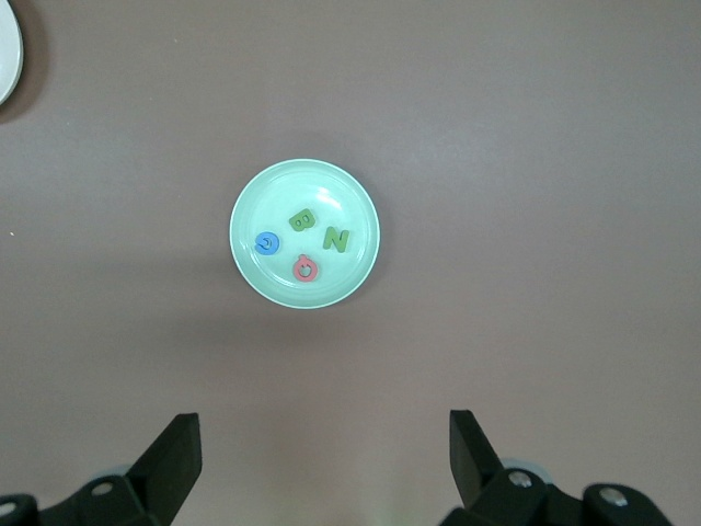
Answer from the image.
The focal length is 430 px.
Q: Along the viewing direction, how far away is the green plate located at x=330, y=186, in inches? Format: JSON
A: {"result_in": 22.4}
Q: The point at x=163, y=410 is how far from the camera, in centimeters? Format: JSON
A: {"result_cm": 62.7}
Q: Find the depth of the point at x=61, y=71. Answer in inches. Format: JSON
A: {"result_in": 21.9}
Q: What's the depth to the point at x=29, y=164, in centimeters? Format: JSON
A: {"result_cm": 57.6}
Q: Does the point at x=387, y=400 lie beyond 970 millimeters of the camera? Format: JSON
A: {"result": false}
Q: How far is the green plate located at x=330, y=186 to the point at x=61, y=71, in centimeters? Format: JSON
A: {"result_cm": 38.7}
